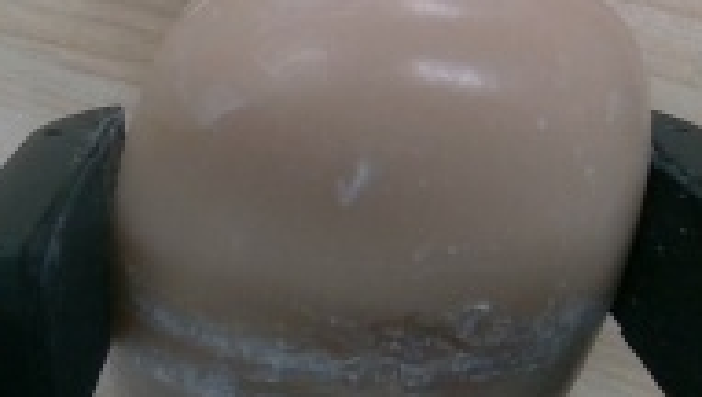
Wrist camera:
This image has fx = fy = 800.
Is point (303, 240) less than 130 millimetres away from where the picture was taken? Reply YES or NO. YES
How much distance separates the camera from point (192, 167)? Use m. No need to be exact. 0.07 metres
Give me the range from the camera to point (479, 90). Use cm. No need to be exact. 7 centimetres
